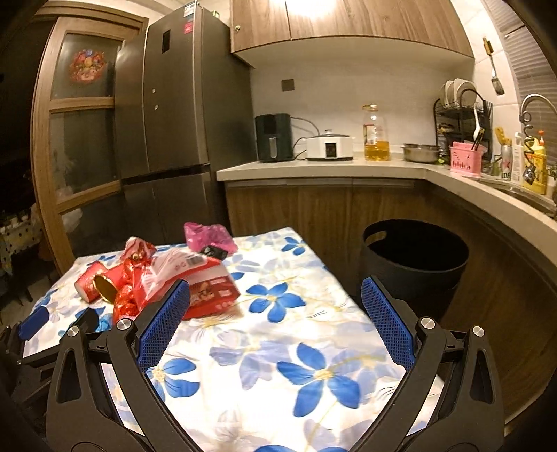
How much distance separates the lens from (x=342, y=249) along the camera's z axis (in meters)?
0.980

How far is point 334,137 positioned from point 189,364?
1118 millimetres

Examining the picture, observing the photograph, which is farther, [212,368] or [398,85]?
[398,85]

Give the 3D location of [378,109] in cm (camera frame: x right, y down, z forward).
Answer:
(69.1, -74.9, 115.7)

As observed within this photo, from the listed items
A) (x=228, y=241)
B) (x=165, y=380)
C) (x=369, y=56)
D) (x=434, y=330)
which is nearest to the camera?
(x=434, y=330)

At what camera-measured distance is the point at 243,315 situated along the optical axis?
296 millimetres

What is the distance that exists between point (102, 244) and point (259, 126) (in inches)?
51.31

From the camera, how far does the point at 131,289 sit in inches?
10.69

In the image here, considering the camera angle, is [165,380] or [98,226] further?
[98,226]

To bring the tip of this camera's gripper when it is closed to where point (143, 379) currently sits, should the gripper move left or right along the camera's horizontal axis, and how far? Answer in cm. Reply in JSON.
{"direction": "left", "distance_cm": 4.3}

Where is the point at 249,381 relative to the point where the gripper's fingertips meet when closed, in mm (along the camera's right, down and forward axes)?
(-32, 152, 65)

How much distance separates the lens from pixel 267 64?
4.046 ft

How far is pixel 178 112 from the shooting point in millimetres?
823

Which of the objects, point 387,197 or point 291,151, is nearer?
point 387,197

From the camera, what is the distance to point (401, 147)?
1.085 metres

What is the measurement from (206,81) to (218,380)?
1119mm

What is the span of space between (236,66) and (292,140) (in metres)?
0.632

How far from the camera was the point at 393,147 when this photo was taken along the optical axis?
1.208 meters

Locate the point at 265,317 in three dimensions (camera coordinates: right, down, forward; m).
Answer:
(-0.016, 0.145, 0.296)

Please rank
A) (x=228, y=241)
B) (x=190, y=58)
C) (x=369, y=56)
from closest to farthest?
(x=228, y=241) < (x=190, y=58) < (x=369, y=56)

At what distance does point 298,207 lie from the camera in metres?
0.972

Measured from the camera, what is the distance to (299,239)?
0.579 meters

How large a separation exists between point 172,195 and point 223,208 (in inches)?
11.03

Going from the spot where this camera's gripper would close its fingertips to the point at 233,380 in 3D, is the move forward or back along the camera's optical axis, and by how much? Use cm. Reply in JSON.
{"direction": "forward", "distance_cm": 6.6}

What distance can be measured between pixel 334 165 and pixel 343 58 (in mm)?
948

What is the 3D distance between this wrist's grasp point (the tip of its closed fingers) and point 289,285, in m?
0.263

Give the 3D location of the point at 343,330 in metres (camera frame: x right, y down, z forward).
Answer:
(0.095, 0.155, 0.260)
